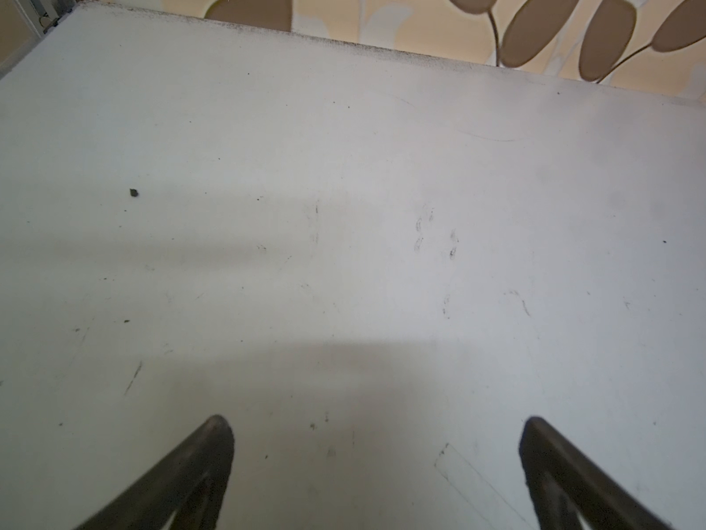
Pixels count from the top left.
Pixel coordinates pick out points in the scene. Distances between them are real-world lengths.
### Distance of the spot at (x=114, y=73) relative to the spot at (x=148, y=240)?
171 millimetres.

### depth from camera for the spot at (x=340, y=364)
154 millimetres.

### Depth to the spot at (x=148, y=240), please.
180 millimetres.

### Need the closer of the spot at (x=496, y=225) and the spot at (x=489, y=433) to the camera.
The spot at (x=489, y=433).

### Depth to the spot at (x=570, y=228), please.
224 millimetres.

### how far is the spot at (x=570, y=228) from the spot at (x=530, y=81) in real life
234 millimetres.

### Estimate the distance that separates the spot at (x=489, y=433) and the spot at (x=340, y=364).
81 millimetres.

